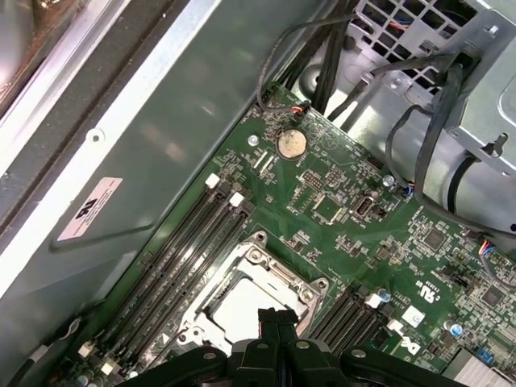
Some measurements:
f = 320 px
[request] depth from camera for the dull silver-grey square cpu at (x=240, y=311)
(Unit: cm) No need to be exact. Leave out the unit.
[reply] 22
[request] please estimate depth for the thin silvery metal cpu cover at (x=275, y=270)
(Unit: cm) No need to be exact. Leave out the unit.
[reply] 22
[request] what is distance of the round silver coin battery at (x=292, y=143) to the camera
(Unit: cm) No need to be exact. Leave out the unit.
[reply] 22
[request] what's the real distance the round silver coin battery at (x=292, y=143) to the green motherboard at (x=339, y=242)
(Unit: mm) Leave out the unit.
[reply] 79
